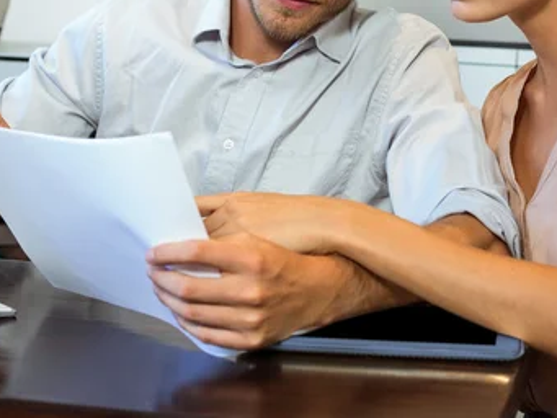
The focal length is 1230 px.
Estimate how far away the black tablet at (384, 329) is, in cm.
116.1
